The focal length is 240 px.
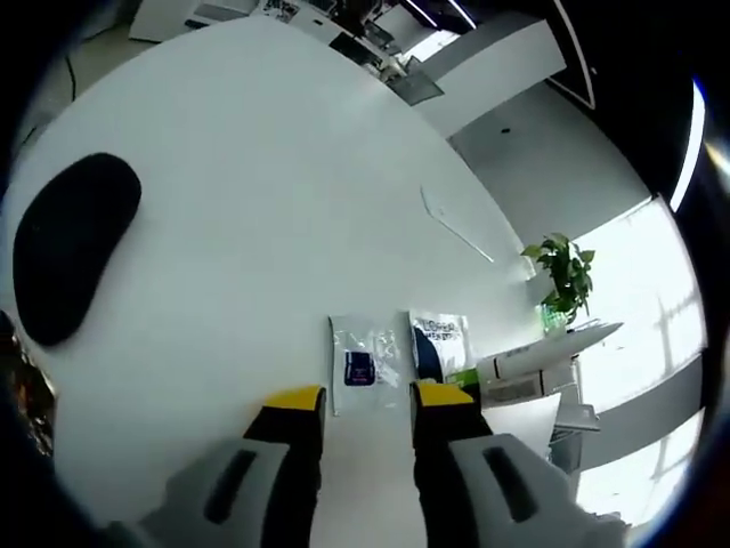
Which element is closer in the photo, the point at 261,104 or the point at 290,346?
the point at 290,346

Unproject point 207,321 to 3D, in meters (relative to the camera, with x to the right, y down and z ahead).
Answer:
(-0.082, 0.024, 0.101)

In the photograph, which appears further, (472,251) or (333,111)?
(472,251)

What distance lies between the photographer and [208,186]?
0.124 m

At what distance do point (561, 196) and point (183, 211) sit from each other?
293.5cm

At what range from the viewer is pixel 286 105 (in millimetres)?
215

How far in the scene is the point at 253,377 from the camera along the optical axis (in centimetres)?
10.7

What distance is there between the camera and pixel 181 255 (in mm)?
101

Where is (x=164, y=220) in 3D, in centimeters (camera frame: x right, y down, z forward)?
(-11.6, -3.1, 9.7)

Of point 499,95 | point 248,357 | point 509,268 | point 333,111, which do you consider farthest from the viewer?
point 499,95

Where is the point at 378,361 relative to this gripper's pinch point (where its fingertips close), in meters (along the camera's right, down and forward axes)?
(0.009, 0.013, 0.046)

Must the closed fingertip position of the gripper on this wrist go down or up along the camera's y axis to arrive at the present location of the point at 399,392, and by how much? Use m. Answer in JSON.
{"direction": "down", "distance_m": 0.041}

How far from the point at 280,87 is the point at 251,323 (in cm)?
28.7

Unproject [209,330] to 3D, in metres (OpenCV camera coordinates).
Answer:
(-0.081, 0.028, 0.100)

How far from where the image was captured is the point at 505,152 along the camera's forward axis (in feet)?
7.851

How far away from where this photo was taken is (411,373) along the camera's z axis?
188 mm

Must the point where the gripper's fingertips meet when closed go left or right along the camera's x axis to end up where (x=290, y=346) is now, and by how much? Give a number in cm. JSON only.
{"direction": "left", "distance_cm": 4.3}

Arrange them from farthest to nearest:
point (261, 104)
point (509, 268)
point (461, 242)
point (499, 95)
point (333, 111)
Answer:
point (499, 95)
point (509, 268)
point (461, 242)
point (333, 111)
point (261, 104)

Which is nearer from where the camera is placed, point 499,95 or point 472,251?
point 472,251

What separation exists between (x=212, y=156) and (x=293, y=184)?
71 millimetres

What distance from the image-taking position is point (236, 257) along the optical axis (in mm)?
126

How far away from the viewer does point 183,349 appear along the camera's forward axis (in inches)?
3.40

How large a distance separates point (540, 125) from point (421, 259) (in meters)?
3.348

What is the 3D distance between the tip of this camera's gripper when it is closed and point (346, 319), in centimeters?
4.8

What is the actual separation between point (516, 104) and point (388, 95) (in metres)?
3.217

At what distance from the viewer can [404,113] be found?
56.4 cm

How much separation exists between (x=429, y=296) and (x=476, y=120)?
3659 millimetres
